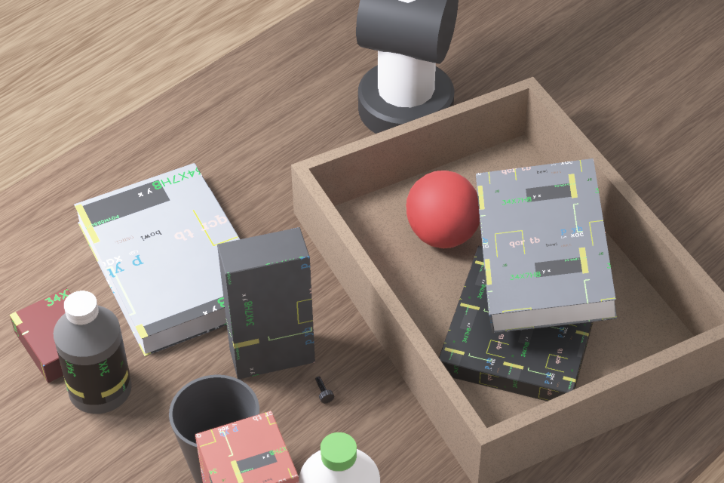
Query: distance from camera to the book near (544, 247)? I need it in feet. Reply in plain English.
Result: Roughly 4.8 ft from the viewpoint.
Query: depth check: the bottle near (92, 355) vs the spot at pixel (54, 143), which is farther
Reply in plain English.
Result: I think the spot at pixel (54, 143).
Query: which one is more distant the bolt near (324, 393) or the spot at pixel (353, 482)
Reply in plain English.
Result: The bolt near (324, 393) is further.
